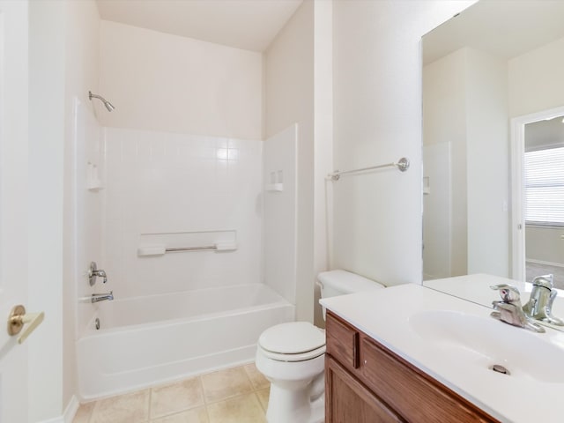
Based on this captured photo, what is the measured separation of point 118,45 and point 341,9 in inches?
74.3

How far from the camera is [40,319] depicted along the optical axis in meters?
0.68

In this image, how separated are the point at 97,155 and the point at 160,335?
1.44 m

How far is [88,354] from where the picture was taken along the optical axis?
1.62 metres

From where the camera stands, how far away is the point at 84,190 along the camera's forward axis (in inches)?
65.7

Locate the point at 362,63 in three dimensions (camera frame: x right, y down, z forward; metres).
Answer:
(0.49, -0.90, 1.62)

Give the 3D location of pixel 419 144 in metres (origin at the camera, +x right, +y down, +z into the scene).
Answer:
(0.66, -0.32, 1.27)

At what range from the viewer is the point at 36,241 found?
1340 mm

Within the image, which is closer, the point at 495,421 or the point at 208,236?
the point at 495,421

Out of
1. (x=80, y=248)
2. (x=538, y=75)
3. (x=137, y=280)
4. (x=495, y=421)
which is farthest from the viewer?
(x=137, y=280)

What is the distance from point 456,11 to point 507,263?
1.05 meters

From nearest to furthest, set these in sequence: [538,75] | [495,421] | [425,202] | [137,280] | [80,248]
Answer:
[495,421] < [538,75] < [425,202] < [80,248] < [137,280]

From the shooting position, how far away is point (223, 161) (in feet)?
8.67

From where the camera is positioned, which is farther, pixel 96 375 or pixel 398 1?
pixel 96 375

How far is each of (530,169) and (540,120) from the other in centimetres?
16

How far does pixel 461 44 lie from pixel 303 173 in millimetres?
1149

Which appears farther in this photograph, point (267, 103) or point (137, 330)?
point (267, 103)

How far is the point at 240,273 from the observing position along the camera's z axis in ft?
8.82

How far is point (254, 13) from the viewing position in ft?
7.05

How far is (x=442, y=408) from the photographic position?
0.61 m

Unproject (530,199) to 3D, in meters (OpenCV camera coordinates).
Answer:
(0.85, -0.04, 0.90)

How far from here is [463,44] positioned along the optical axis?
1.11m

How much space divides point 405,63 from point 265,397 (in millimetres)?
2060
